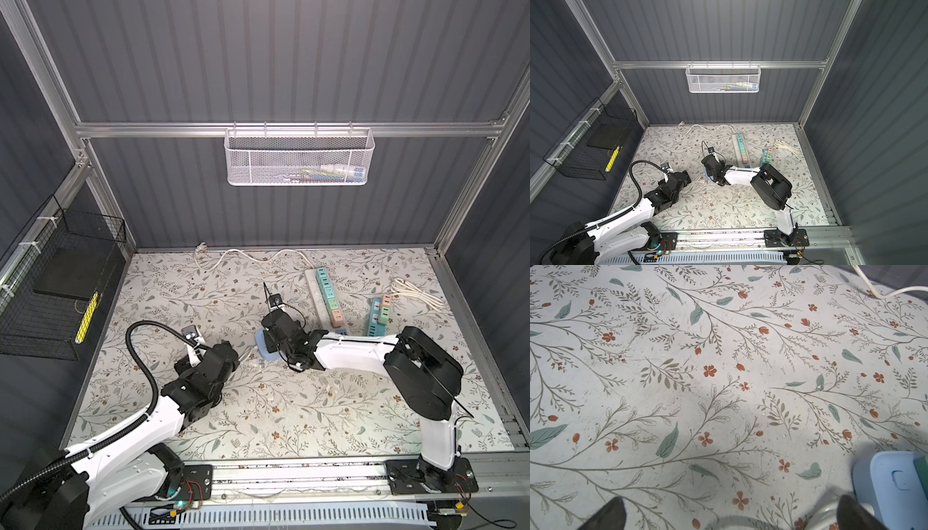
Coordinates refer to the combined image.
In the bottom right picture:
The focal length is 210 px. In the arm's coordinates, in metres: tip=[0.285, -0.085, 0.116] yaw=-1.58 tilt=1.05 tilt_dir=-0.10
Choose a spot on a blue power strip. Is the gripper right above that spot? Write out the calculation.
Blue power strip: at (893, 493)
Where the gripper would land: (708, 522)
Offset right in the image ≈ 0.161 m
Offset up in the image ≈ 0.019 m
Image right, in the arm's axes = (cos(yaw), sin(yaw)) = (cos(-1.58), sin(-1.58)) = (-0.009, -1.000)
Image up, in the arm's axes = (-sin(yaw), cos(yaw)) = (1.000, -0.009)
Move = offset right · image right + offset up · image up = 0.161 · (-0.009, -1.000) + 0.019 · (1.000, -0.009) = (0.018, -0.161) m
Target = tip + move = (0.285, -0.085) + (0.018, -0.161) = (0.303, -0.246) m
Distance to move = √(0.018² + (-0.161)²) = 0.162 m
Lined up (within 0.02 m)? 0.162 ≥ 0.02, so no
